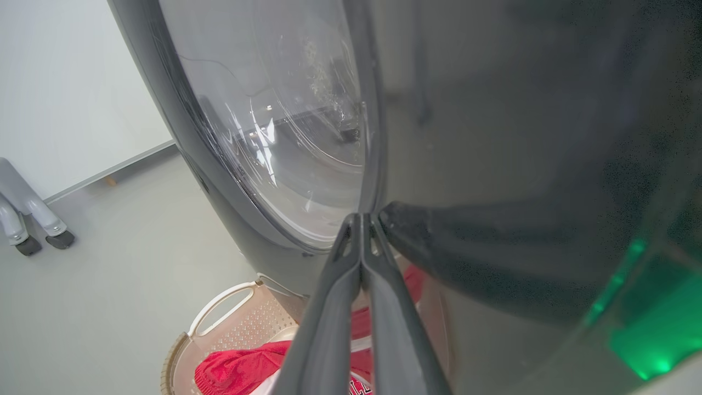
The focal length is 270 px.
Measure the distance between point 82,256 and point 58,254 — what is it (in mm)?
82

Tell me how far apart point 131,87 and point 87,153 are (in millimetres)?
249

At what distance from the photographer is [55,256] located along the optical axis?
691 mm

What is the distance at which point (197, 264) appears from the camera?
64.5cm

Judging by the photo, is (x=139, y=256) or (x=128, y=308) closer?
(x=128, y=308)

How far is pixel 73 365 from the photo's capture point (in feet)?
1.556

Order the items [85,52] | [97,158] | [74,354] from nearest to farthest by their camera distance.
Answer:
[74,354] < [85,52] < [97,158]

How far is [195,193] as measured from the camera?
87.4 centimetres

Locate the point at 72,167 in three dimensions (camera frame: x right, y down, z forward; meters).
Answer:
(-0.886, -0.164, 0.809)

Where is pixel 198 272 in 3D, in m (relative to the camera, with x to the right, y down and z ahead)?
(-0.361, 0.127, 0.627)

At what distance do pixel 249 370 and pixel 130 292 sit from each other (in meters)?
0.500

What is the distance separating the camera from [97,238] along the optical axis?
2.419 ft

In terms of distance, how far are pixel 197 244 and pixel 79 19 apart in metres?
0.676

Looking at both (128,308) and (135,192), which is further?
(135,192)

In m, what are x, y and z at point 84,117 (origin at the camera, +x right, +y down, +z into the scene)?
(-0.807, -0.306, 0.767)

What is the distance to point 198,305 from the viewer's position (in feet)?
1.836

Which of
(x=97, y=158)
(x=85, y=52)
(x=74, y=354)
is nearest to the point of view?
(x=74, y=354)

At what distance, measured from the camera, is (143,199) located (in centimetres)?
87.3

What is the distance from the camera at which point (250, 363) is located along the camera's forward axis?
291 millimetres

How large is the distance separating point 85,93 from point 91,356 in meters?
0.730

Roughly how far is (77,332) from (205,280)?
268 mm

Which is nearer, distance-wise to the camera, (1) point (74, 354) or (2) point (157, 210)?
(1) point (74, 354)

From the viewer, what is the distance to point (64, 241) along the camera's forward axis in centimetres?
67.9
